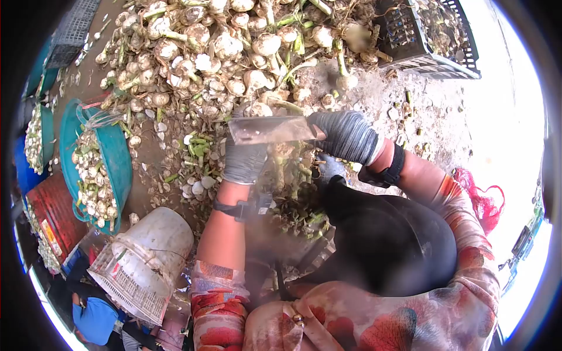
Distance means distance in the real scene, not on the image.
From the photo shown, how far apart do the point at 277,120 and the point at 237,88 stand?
0.637 ft

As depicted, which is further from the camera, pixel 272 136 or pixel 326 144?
pixel 326 144

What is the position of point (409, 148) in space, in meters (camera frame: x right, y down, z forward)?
(0.441, -0.107, 0.502)

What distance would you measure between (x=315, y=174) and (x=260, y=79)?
28.8cm

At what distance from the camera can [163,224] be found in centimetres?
49.4

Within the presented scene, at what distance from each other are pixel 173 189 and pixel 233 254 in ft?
1.36

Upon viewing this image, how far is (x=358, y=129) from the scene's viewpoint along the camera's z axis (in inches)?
10.46

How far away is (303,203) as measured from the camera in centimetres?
54.6

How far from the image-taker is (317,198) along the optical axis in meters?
0.53

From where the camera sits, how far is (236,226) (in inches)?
11.19

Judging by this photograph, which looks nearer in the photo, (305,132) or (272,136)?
(272,136)

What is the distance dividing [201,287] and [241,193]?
0.577ft

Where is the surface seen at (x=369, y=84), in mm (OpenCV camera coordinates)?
(253, -276, 427)

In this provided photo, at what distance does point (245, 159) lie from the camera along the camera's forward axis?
278 mm

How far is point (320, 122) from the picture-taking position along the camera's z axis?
0.28 m

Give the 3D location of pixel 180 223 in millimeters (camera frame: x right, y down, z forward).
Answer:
(-365, 162, 561)

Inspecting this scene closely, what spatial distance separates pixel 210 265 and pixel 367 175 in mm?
319

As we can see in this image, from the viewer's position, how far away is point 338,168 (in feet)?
1.60

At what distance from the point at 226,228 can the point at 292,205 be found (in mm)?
298

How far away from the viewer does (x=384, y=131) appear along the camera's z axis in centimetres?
47.7
